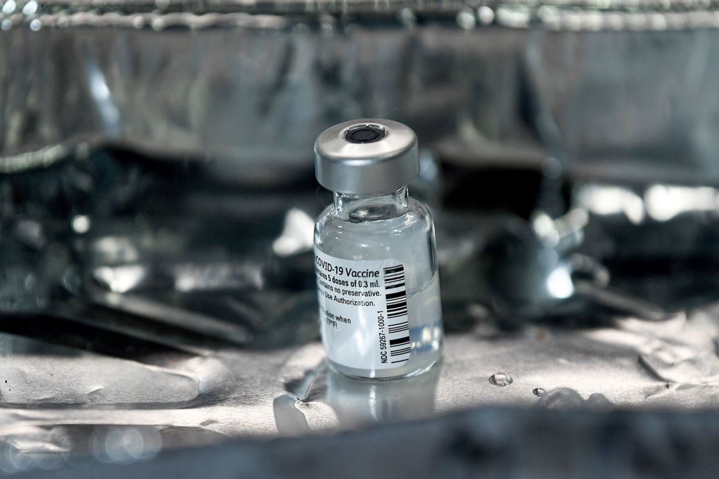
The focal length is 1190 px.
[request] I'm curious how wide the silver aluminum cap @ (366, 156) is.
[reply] To fit around the silver aluminum cap @ (366, 156), the fingers should spread 0.013 m.
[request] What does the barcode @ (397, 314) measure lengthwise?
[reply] The longest visible dimension of the barcode @ (397, 314) is 0.013 m.
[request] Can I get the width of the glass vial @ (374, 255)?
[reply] The true width of the glass vial @ (374, 255) is 0.016 m.
